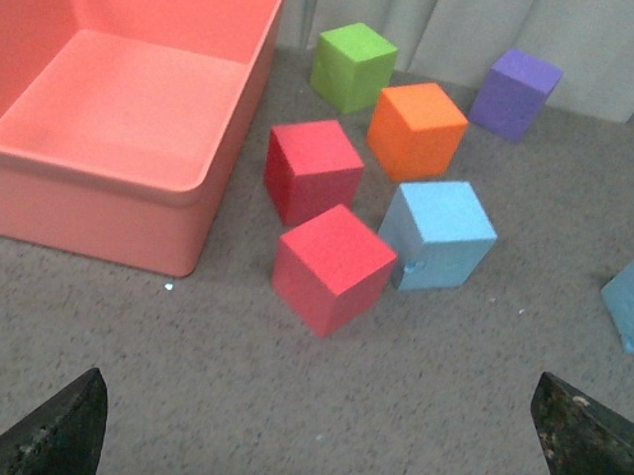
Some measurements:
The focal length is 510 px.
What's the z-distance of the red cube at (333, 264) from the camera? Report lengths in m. roughly 0.335 m
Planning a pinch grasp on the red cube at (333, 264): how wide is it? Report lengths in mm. roughly 78 mm
